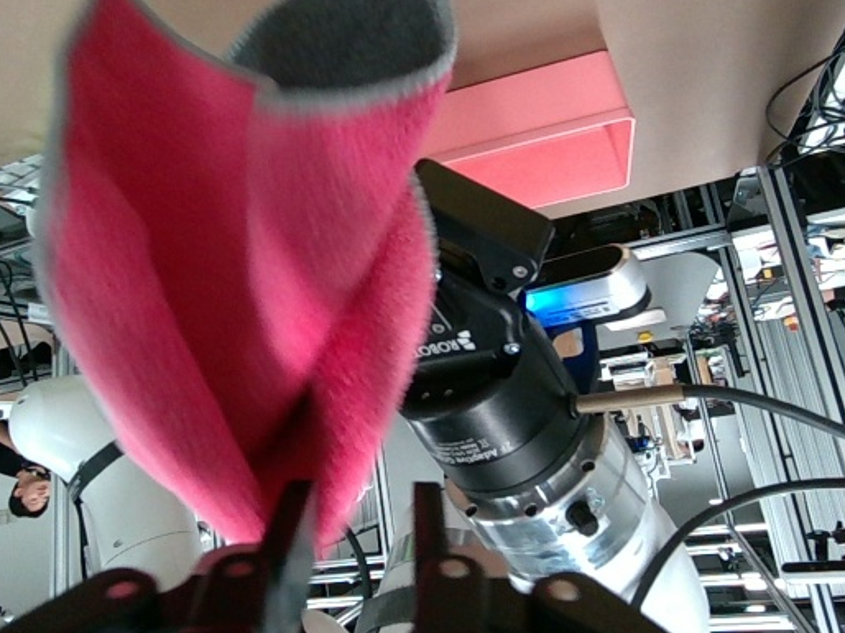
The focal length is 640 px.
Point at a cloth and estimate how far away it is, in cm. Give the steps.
Position in the image: (235, 263)
Opposite edges: (212, 523), (255, 22)
Apparent span = √((255 − 212)² + (523 − 22)²) = 503 px
True span ≈ 12.9 cm
Depth = focal length × true span ÷ apparent span = 640 × 12.9 ÷ 503 = 16.4 cm
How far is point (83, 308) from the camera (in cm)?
14.1
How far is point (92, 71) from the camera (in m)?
0.144
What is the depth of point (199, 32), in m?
0.658
